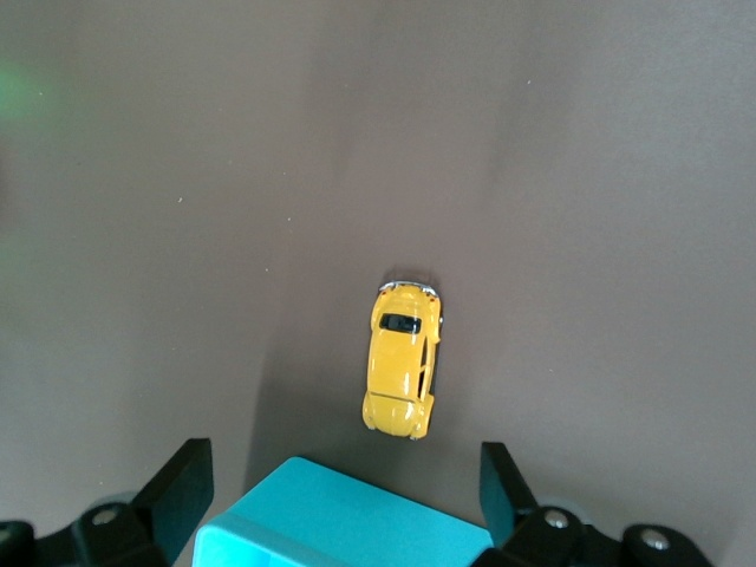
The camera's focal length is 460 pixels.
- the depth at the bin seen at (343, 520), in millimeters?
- 295 mm.
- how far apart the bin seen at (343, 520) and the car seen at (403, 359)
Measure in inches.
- 4.4 in.
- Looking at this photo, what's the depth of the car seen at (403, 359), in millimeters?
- 289 mm.
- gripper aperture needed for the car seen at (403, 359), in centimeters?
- 4.3 cm.
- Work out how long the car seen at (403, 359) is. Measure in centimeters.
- 10.3 cm.
